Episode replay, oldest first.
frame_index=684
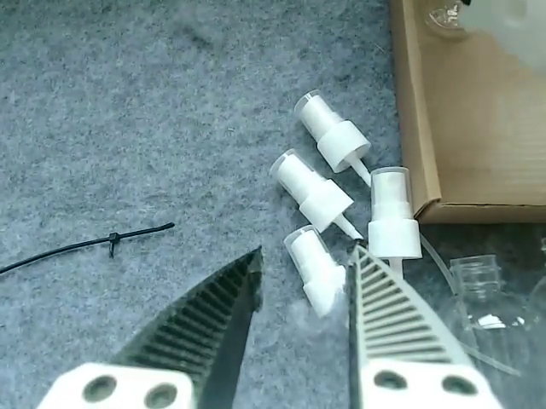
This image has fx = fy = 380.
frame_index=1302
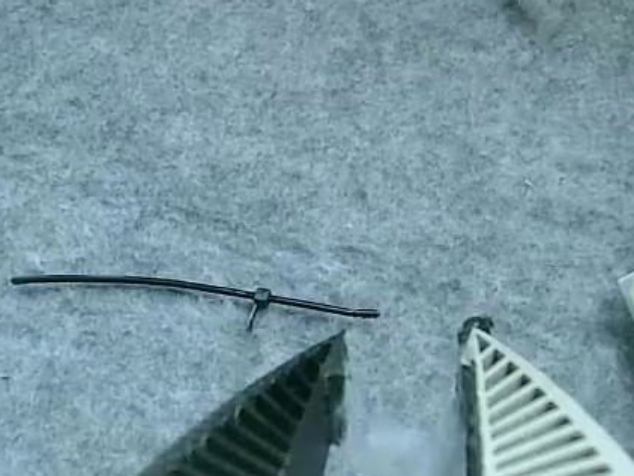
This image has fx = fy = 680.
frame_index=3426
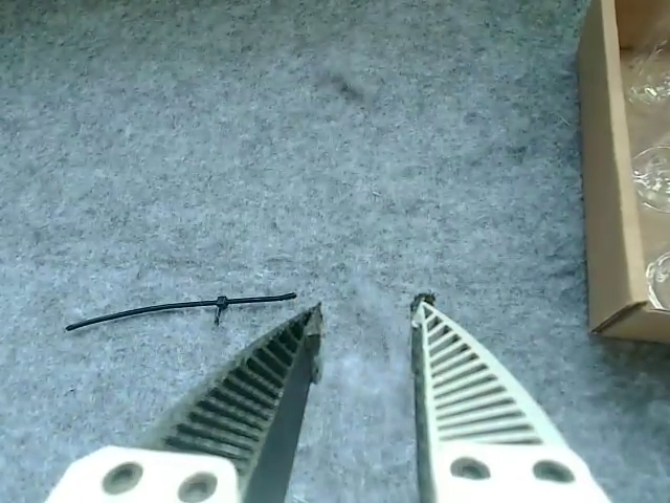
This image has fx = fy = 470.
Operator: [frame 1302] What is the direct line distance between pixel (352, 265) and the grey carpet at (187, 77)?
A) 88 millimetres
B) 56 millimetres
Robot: A
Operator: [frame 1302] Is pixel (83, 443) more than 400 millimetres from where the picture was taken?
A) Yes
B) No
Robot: B
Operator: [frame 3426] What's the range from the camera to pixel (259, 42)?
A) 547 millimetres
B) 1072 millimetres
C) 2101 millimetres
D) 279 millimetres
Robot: D
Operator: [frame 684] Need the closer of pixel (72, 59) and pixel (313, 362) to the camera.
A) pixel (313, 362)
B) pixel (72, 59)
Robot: A
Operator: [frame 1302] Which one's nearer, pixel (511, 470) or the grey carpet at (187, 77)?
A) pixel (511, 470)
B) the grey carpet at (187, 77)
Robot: A
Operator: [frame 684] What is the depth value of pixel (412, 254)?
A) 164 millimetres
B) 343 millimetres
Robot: A
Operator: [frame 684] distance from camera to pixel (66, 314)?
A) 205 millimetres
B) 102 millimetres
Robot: A
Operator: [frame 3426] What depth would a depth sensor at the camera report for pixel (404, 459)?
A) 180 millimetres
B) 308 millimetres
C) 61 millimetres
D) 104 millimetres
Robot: A
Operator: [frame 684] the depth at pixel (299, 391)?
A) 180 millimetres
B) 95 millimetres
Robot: A
